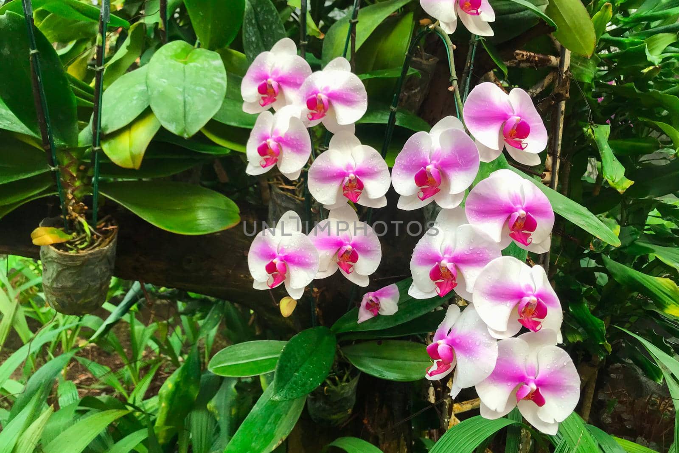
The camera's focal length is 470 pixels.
- the broad green leaf at (175, 205) camera range: 60.3 centimetres
- the broad green leaf at (175, 205) breadth: 6.2 centimetres
- the hanging plant pot at (77, 274) span across: 9.8 centimetres
- estimated depth of the hanging plant pot at (77, 274): 56.4 centimetres
